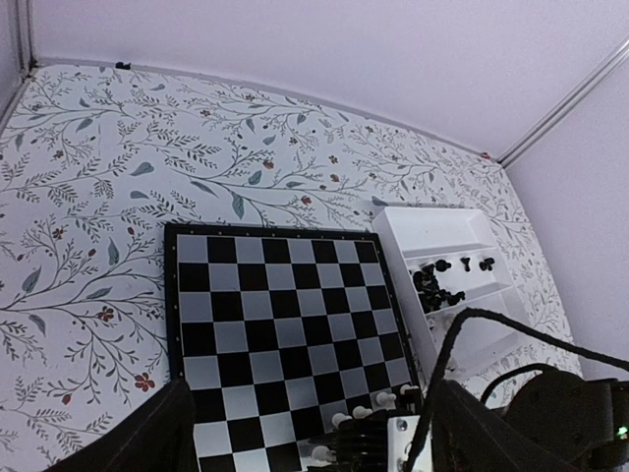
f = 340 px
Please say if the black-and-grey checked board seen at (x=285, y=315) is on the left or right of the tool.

left

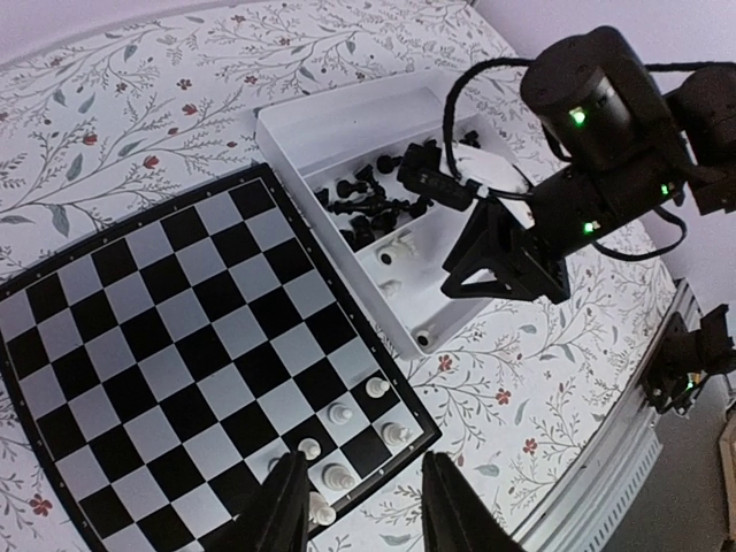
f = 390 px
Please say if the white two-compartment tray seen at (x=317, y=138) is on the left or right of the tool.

left

